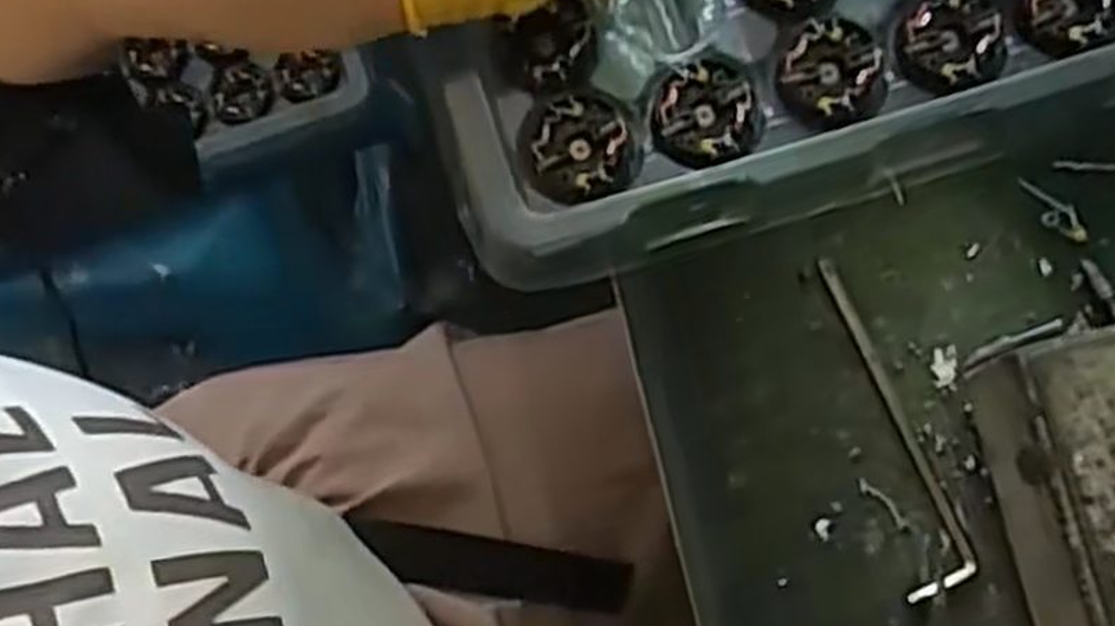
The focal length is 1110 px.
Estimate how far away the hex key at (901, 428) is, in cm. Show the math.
Opposite edges: (829, 258), (925, 606)
True span ≈ 10.6 cm
Span in pixels = √((925 − 829)² + (606 − 258)²) = 361 px
Distance = focal length × true span ÷ span in pixels = 1110 × 10.6 ÷ 361 = 32.6 cm
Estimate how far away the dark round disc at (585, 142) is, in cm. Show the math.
Opposite edges: (518, 150), (638, 150)
True span ≈ 3.6 cm
Span in pixels = 638 − 518 = 120 px
Distance = focal length × true span ÷ span in pixels = 1110 × 3.6 ÷ 120 = 33.3 cm
